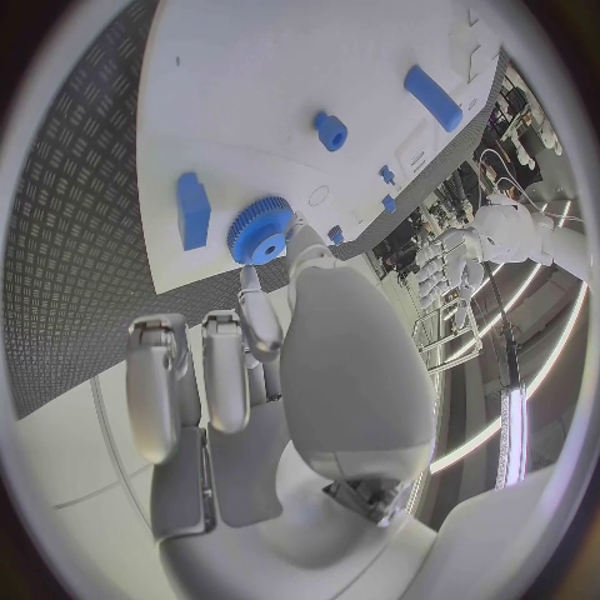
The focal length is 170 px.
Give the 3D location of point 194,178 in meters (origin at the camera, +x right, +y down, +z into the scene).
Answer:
(-0.049, -0.048, 0.065)

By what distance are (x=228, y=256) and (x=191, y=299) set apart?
0.066 m

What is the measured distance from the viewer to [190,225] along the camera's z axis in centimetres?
6.3

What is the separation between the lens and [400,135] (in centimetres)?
12.3

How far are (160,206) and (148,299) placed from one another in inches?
3.55

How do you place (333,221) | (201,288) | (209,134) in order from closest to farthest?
(209,134)
(201,288)
(333,221)

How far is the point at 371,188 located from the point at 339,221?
0.062 metres

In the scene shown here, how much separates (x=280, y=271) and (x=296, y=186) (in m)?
0.162

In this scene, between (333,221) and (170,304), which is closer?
(170,304)

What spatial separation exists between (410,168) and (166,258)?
30.3cm

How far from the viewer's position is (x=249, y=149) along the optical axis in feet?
0.244

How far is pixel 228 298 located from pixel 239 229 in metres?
0.135

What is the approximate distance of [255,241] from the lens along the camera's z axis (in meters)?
0.119

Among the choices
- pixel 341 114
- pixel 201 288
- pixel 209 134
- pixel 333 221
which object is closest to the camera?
pixel 209 134

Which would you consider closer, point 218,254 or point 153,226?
point 153,226

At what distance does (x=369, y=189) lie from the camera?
19.7cm

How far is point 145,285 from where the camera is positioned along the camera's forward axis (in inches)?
4.20

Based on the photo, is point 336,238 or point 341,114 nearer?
point 341,114

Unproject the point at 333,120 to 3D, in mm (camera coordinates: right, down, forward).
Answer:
(18, -69, 62)

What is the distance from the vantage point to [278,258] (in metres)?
0.224

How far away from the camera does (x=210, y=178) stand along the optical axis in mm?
76

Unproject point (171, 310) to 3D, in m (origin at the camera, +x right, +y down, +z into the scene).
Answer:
(-0.137, 0.009, 0.159)

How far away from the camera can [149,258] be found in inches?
3.42
